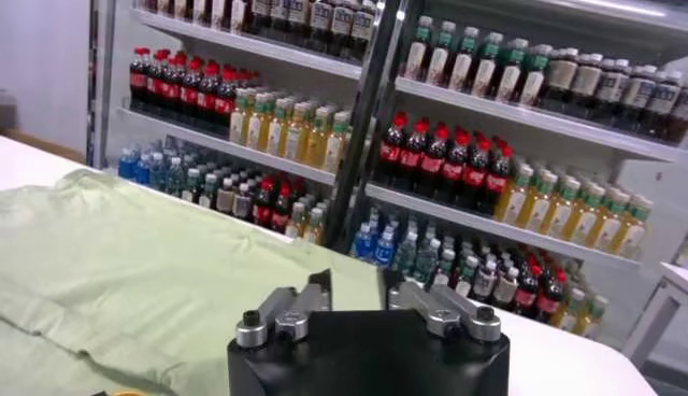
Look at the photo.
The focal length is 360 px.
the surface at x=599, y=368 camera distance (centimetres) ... 41.6
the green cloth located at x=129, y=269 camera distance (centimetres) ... 36.9
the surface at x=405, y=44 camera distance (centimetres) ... 110.0
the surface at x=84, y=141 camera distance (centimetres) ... 209.8
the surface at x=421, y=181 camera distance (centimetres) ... 119.9
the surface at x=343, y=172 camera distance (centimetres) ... 112.0
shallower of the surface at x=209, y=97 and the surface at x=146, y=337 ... surface at x=146, y=337
